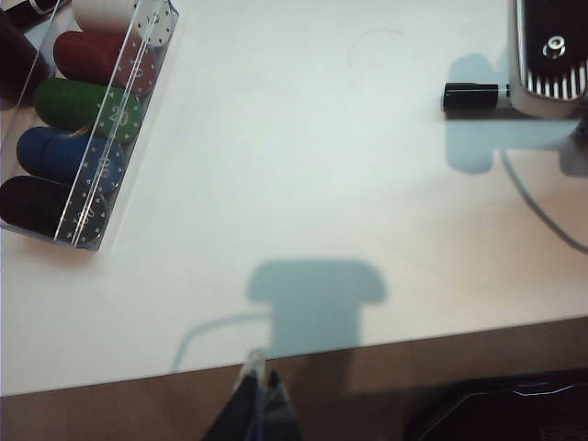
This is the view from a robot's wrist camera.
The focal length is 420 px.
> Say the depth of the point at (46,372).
About 30.8 cm.
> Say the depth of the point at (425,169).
About 27.0 cm.
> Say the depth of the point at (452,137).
About 27.1 cm.
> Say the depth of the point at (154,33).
About 32.0 cm.
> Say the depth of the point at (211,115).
About 31.6 cm.
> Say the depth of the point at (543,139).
About 25.7 cm.
